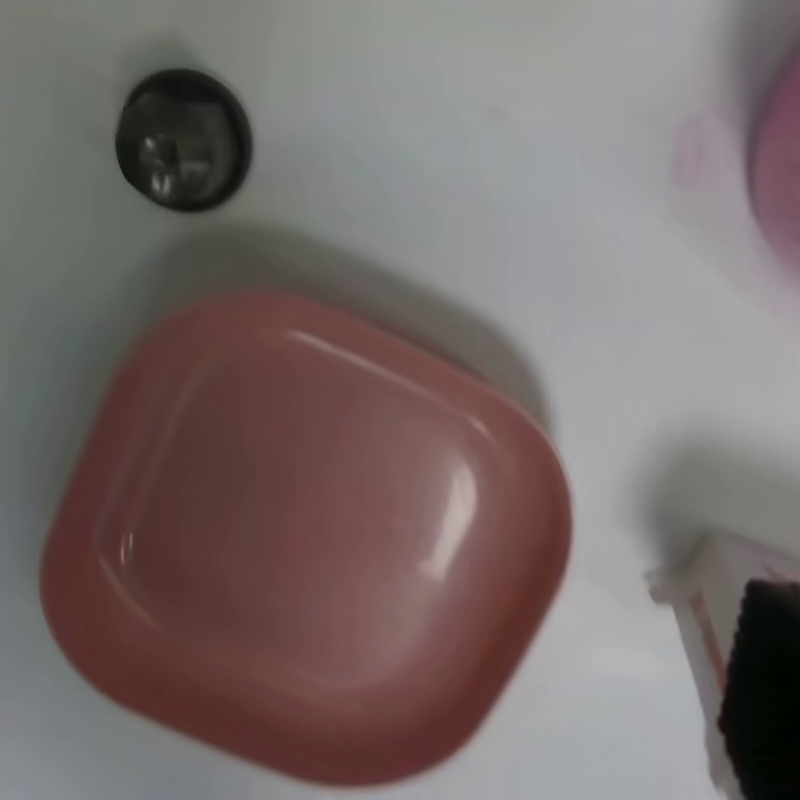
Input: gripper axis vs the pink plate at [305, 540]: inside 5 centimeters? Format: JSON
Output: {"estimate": false}
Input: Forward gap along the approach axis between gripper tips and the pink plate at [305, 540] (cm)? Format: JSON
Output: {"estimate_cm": 15.7}
